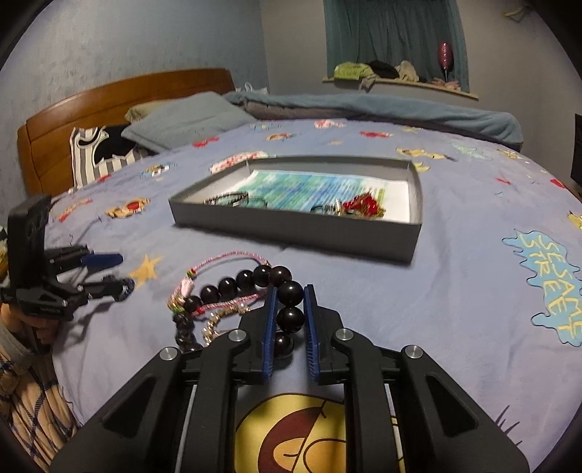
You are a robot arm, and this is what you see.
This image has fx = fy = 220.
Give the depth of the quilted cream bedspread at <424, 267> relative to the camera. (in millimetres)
not found
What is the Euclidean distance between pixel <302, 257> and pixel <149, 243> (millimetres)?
200
